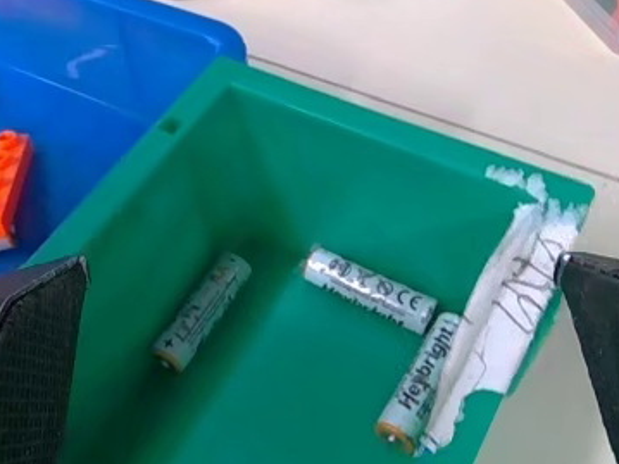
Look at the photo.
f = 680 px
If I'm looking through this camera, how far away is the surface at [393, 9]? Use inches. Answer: It's 13.9 inches away.
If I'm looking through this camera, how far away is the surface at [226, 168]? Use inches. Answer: It's 8.9 inches away.
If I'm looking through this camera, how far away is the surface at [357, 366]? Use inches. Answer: It's 9.0 inches away.
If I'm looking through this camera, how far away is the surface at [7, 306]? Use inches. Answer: It's 2.8 inches away.
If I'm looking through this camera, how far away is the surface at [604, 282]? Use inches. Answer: It's 3.8 inches away.
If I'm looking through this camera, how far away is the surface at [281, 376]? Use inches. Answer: It's 8.9 inches away.
